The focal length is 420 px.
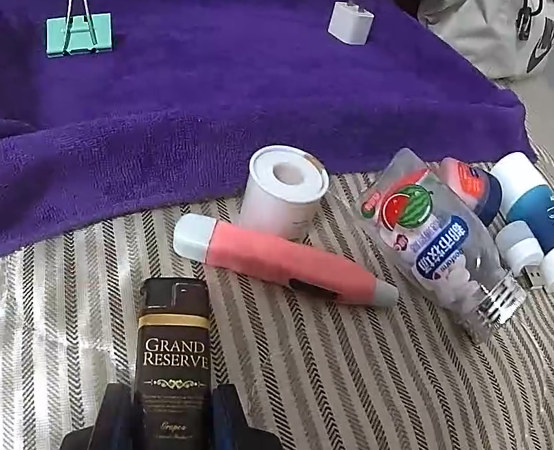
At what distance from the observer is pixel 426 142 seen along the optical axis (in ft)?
0.73

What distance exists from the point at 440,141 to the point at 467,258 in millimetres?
98

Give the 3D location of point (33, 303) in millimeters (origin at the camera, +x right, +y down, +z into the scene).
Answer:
(-83, 26, 125)

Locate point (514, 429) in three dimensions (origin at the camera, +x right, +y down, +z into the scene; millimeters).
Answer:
(107, 78, 142)

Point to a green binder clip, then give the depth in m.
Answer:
(79, 33), 0.221 m

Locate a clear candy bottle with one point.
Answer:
(436, 240)

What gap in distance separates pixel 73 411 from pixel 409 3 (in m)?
0.47

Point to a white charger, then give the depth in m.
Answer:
(351, 22), 0.306 m

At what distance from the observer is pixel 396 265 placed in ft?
0.57

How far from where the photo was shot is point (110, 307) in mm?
132

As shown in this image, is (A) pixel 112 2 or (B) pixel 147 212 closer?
(B) pixel 147 212

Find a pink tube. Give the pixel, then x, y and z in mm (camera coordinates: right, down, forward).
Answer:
[279,260], at (1, 13, 149)

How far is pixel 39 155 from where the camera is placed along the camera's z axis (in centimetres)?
12.5

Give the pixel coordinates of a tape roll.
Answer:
[282, 192]

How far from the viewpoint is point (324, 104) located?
17.7cm

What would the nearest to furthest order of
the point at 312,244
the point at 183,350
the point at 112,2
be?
the point at 183,350
the point at 312,244
the point at 112,2

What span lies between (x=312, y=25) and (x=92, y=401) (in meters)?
0.33

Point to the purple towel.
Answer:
[211, 103]

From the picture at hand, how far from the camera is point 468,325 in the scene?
15.8 centimetres

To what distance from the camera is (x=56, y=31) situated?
21.6cm

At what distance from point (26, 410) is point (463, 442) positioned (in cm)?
15.5

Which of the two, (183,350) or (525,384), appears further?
(525,384)

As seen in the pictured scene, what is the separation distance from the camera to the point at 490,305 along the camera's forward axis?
0.489 feet
